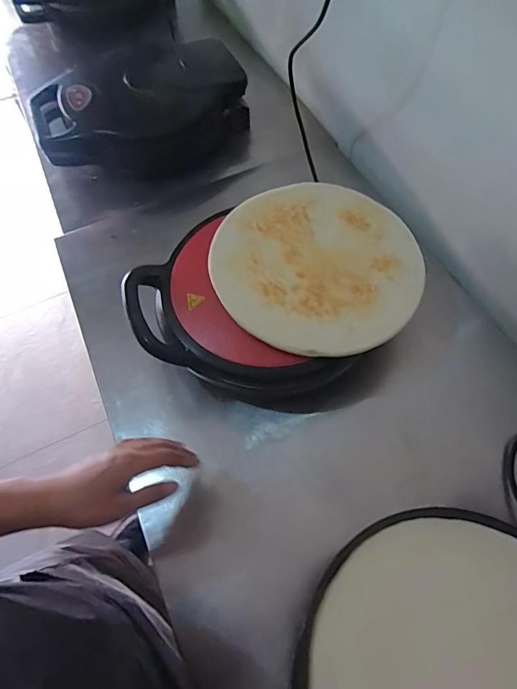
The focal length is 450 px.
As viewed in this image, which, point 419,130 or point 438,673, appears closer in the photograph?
point 438,673

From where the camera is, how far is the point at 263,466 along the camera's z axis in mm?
620

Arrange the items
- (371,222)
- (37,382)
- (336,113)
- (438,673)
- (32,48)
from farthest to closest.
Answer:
(37,382) > (32,48) > (336,113) > (371,222) > (438,673)

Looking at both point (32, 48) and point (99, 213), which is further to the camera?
point (32, 48)

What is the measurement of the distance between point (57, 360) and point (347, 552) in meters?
1.513

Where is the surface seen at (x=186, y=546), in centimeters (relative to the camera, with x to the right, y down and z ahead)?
(-11.2, 31.3, 69.6)

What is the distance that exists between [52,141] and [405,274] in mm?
771

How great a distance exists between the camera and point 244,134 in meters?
0.969

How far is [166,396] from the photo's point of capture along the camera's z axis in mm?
706

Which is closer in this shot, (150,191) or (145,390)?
(145,390)

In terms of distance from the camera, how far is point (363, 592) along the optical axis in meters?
0.476

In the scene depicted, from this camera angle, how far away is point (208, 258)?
0.645 meters

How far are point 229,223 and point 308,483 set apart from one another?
0.390 metres

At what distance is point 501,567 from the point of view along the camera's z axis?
1.465ft

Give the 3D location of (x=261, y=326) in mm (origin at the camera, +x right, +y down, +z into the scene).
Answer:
(4, -24, 594)

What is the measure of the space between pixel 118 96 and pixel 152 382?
2.017ft

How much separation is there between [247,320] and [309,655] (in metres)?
0.383

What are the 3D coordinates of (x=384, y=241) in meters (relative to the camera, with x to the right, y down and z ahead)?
(0.182, -0.149, 0.652)

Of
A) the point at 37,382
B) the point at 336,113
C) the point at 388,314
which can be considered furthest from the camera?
the point at 37,382

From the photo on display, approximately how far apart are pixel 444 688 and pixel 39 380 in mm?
1650

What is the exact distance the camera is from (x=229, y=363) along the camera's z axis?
59.6cm

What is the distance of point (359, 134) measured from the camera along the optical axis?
2.907ft

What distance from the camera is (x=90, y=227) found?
895 millimetres
